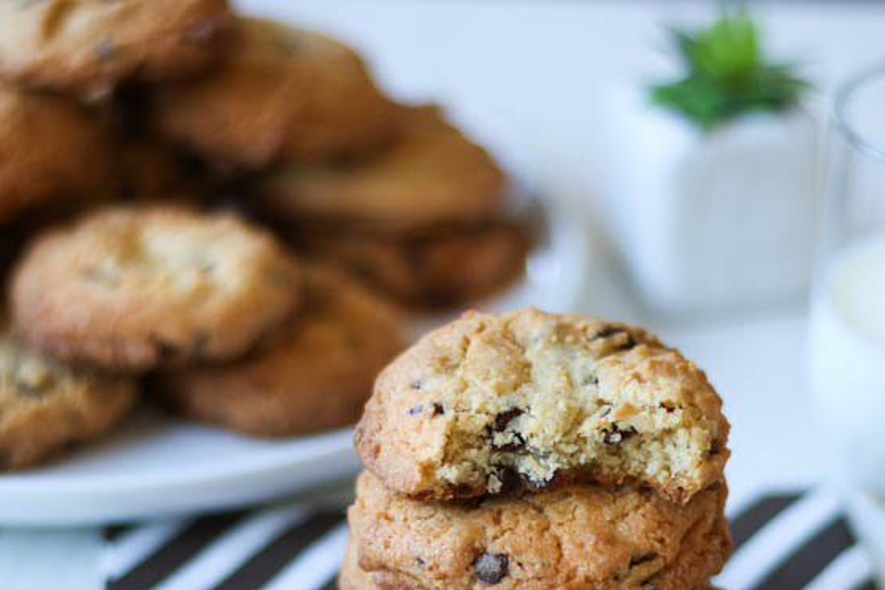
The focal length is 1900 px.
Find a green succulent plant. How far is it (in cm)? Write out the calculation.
Position in the image: (727, 73)
Edge pixels: (649, 88), (804, 80)
Size in the image = √((804 - 649)² + (88 - 80)²) = 155 px
Physical size ≈ 4.7 cm
Distance from the camera = focal length × physical size / size in the image = 1900 × 4.7 / 155 = 57.6 cm
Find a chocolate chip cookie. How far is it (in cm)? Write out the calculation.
Position in the image: (543, 411)
Edge pixels: (365, 408), (720, 411)
Size in the image = √((720 - 365)² + (411 - 408)²) = 355 px
Physical size ≈ 7.1 cm
Distance from the camera = focal length × physical size / size in the image = 1900 × 7.1 / 355 = 38.0 cm
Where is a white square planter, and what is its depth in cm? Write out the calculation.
Position in the image: (711, 205)
Edge pixels: (606, 134), (809, 270)
Size in the image = √((809 - 606)² + (270 - 134)²) = 244 px
Physical size ≈ 7.5 cm
Distance from the camera = focal length × physical size / size in the image = 1900 × 7.5 / 244 = 58.4 cm
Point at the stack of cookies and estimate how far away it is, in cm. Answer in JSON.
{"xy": [535, 547], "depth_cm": 37.7}
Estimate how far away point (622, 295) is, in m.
0.60
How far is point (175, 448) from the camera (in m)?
0.50
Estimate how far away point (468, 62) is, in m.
0.74
